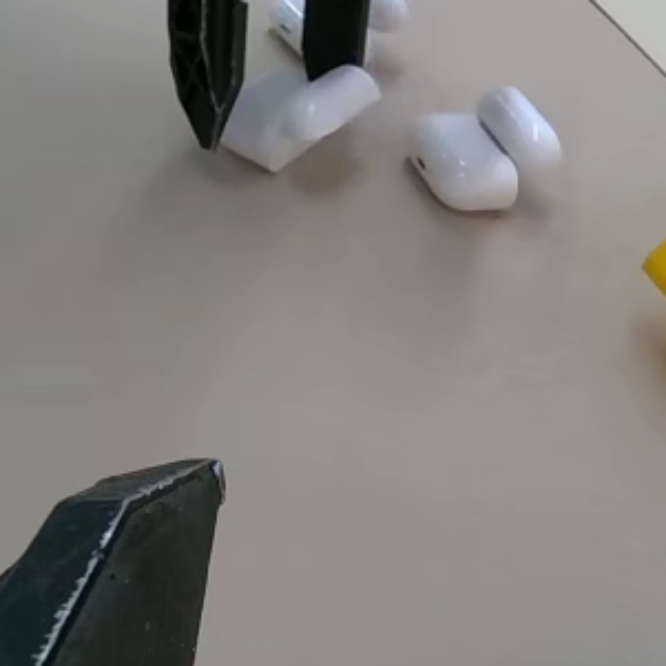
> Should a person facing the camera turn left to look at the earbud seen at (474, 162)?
yes
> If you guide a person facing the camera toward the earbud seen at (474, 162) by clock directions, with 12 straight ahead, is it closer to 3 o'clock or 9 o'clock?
9 o'clock
